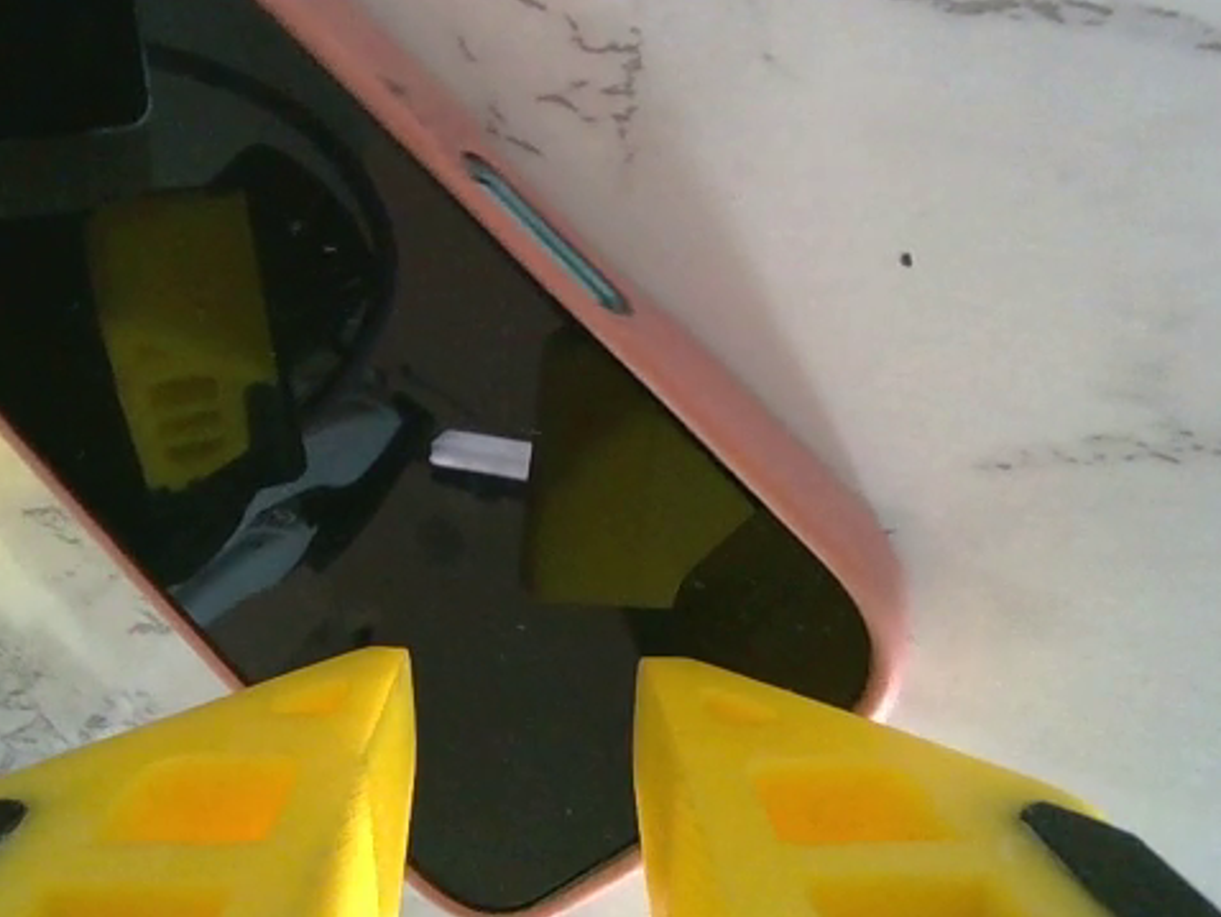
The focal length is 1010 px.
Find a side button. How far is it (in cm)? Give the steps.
Location: (547, 238)
Endpoints: (467, 155), (624, 312)
Size in pixels = √((624 - 467)² + (312 - 155)²) = 222 px
Actual size ≈ 2.1 cm
Distance from the camera = focal length · actual size / size in pixels = 1010 · 2.1 / 222 = 9.6 cm
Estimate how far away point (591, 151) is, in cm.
9.6
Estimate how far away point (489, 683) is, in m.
0.107
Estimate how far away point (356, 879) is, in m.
0.068
